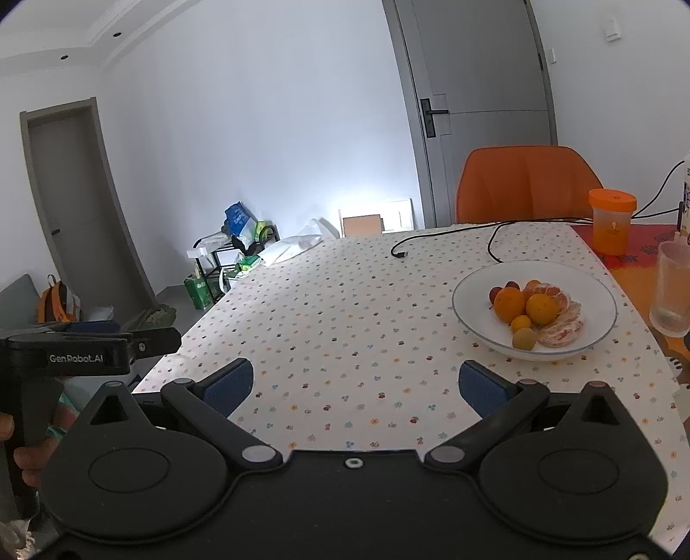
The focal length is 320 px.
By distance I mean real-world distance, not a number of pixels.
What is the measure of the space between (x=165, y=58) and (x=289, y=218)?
165.2 centimetres

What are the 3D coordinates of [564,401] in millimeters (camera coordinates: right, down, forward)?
(60, 33, 74)

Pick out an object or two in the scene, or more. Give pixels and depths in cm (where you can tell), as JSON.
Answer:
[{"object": "white bowl", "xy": [599, 321], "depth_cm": 28.3}, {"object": "ribbed clear glass", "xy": [672, 298]}, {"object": "table", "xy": [345, 328], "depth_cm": 43.6}, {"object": "orange lidded cup", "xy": [612, 223], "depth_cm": 42.5}, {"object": "peeled orange", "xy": [561, 329], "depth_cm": 29.4}, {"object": "grey door", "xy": [482, 103], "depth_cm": 151.2}]

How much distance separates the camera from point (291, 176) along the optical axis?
197.4cm

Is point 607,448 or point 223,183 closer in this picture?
point 607,448

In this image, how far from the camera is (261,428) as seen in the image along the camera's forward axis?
29.5 centimetres

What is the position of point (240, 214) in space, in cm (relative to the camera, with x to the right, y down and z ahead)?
(-76.1, -47.0, 203.3)

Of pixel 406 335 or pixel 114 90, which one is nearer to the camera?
pixel 406 335

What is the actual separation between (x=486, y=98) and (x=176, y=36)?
2207mm

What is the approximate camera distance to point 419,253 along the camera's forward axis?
2.021ft

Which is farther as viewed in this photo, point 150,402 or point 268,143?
point 268,143

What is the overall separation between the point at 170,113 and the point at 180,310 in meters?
1.577

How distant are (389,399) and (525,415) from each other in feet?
0.823

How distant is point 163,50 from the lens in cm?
161.7

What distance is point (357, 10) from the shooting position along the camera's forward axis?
137.5cm

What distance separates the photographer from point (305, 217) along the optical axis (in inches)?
82.36

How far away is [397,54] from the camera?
1.477 metres

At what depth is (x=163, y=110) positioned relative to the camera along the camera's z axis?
185.7 cm
